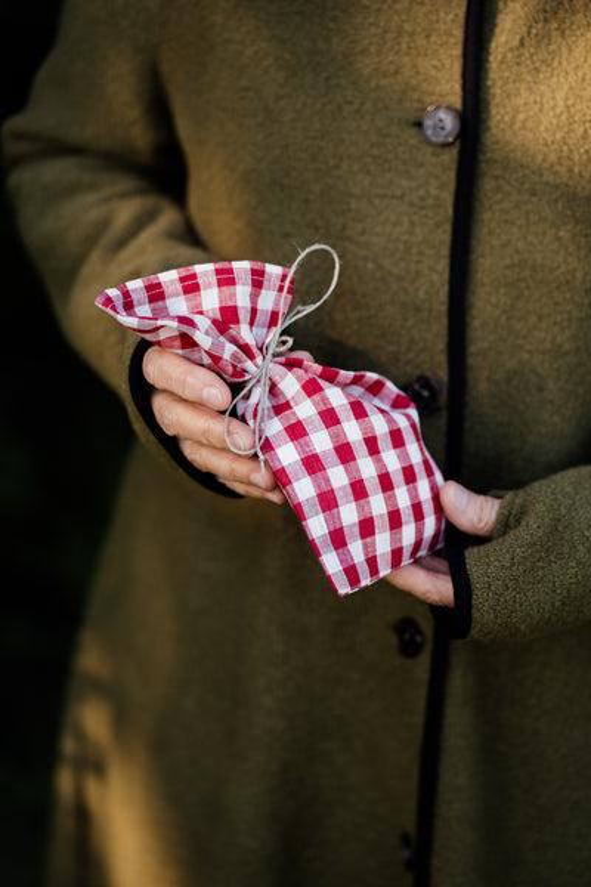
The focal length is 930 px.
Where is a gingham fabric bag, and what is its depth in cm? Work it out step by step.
Position in the image: (300, 413)
Opposite edges: (176, 271), (424, 552)
Size in pixels = √((424 - 176)² + (552 - 271)²) = 375 px
Physical size ≈ 17.3 cm
Depth = focal length · physical size / size in pixels = 930 · 17.3 / 375 = 42.9 cm
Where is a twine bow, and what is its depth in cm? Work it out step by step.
Position in the image: (277, 351)
Opposite edges: (238, 454), (324, 244)
Size in pixels = √((324 - 238)² + (454 - 244)²) = 227 px
Physical size ≈ 10.6 cm
Depth = focal length · physical size / size in pixels = 930 · 10.6 / 227 = 43.4 cm
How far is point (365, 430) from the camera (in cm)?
43.7
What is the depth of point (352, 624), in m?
0.538
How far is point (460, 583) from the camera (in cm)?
44.0
